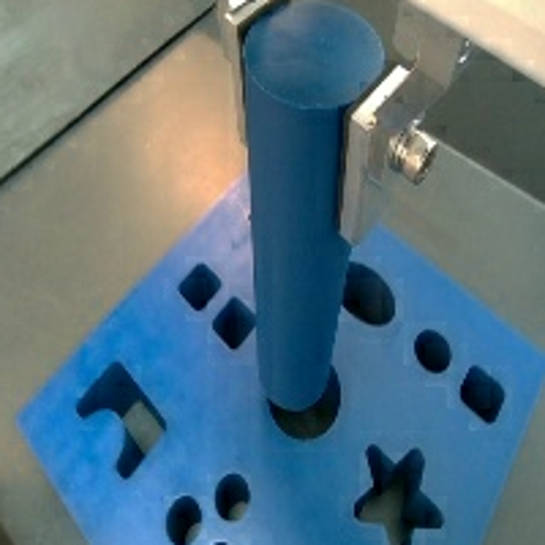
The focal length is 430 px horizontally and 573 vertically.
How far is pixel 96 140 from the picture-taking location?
416mm

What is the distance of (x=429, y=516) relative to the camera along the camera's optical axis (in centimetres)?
22.9

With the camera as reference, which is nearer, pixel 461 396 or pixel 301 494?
pixel 301 494

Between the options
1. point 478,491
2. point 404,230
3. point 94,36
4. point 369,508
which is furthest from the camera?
point 94,36

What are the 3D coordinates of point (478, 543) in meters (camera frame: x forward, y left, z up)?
(0.211, -0.103, -0.102)

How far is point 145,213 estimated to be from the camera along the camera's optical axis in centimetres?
37.3

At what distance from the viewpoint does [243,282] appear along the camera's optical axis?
28.4cm

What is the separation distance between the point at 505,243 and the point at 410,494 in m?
0.197

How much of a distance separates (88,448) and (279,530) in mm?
111

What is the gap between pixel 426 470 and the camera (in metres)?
0.228

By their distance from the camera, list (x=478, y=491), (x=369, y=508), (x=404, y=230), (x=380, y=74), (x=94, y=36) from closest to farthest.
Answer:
(x=380, y=74) → (x=478, y=491) → (x=369, y=508) → (x=404, y=230) → (x=94, y=36)

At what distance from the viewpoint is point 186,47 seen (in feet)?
1.567

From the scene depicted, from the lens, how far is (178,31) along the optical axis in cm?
48.4

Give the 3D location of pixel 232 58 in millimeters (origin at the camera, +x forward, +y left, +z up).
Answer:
(126, 12, 48)

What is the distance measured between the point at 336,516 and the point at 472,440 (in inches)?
3.28

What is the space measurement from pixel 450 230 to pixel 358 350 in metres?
0.155

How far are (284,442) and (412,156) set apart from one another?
0.530 ft

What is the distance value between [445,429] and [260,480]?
0.346 feet

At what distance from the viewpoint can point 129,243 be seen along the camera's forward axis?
36.0 cm

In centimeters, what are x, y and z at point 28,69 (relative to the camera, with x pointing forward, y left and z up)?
(40.5, 23.2, 14.5)

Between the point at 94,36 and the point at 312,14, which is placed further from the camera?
the point at 94,36

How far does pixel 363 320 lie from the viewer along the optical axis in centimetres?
32.1
